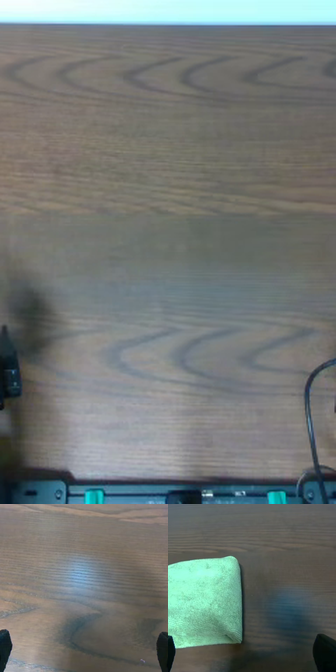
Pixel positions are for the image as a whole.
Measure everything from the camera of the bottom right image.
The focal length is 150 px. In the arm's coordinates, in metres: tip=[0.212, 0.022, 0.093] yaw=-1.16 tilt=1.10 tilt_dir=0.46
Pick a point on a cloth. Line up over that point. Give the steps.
Cloth: pixel (188, 609)
Where the gripper would land: (247, 668)
Gap right in the picture ≈ -0.071 m
Gap up in the picture ≈ 0.062 m
Picture right, in the arm's axes = (cos(yaw), sin(yaw)) = (cos(-1.16), sin(-1.16)) = (0.399, -0.917)
Picture up, in the arm's axes = (-sin(yaw), cos(yaw)) = (0.917, 0.399)
Move = gap right * picture right + gap up * picture up = -0.071 * (0.399, -0.917) + 0.062 * (0.917, 0.399) = (0.029, 0.090) m
Goal = tip + move = (0.212, 0.022) + (0.029, 0.090) = (0.241, 0.112) m
Length of the move = sqrt(0.029^2 + 0.090^2) = 0.095 m
Lined up to begin with (within 0.02 m)? 0.095 >= 0.02, so no
